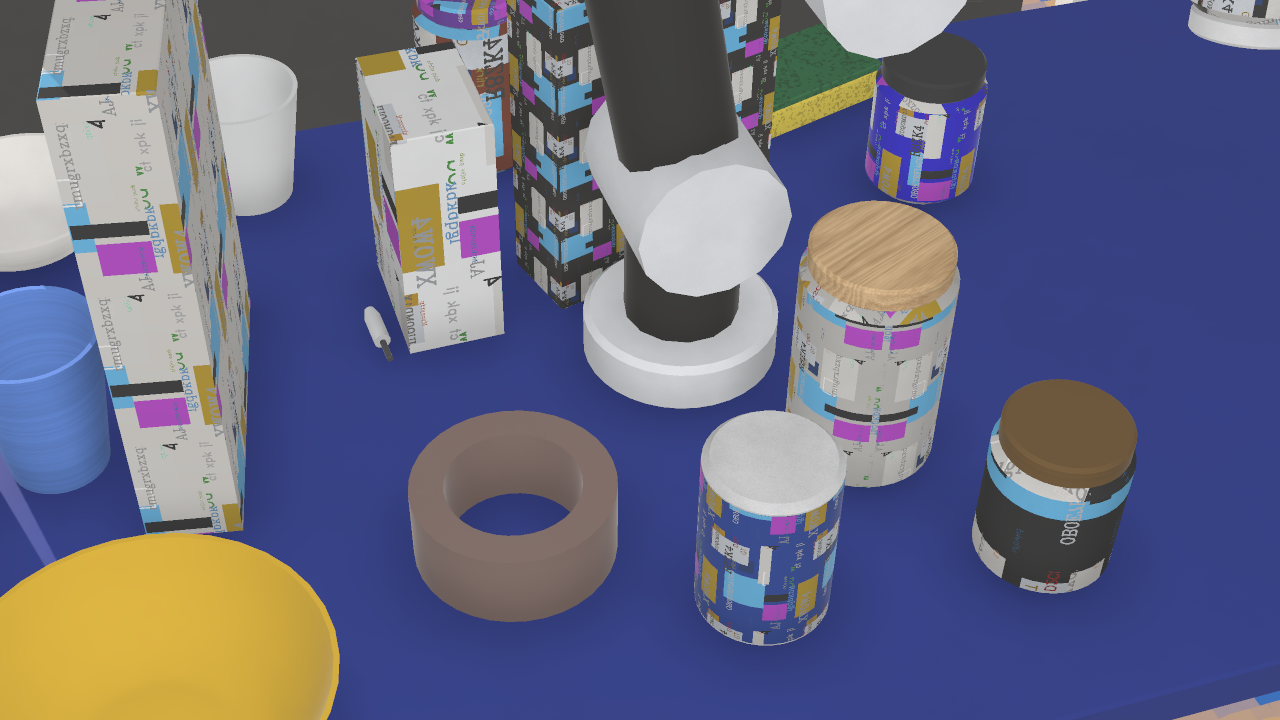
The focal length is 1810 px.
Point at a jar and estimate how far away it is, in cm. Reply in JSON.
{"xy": [927, 120], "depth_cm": 119.8}
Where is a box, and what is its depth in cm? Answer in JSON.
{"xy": [432, 194], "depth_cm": 105.5}
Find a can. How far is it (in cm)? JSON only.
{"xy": [767, 526], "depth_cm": 89.8}
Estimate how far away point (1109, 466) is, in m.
0.932
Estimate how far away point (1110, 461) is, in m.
0.933
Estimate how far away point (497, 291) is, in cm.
112.1
